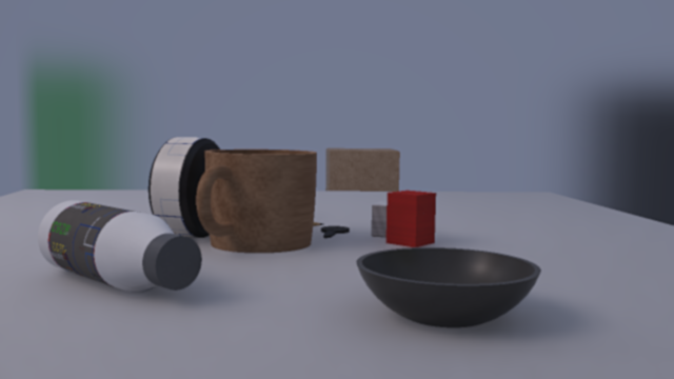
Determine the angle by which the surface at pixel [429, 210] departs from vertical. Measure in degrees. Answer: 0 degrees
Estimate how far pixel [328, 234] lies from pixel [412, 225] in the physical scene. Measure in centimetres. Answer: 8.2 cm
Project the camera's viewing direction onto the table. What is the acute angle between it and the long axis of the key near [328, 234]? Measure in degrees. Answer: 5 degrees
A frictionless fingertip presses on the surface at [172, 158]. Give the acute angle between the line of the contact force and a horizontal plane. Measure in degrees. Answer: 39 degrees
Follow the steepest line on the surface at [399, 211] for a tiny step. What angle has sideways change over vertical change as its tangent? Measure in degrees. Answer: 0 degrees
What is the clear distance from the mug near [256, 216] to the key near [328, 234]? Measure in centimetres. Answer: 1.7 cm
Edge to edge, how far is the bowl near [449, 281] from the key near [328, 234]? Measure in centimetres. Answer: 19.4 cm
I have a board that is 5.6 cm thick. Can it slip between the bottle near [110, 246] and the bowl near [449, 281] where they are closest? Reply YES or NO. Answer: YES
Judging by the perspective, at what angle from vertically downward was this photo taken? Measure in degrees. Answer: 84 degrees
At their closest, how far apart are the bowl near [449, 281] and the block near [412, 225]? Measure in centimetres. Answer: 14.7 cm
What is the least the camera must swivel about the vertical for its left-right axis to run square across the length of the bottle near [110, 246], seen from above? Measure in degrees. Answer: 47 degrees
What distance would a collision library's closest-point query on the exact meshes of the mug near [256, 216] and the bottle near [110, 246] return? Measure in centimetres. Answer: 5.8 cm
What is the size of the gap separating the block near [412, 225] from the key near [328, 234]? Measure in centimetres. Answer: 5.0 cm
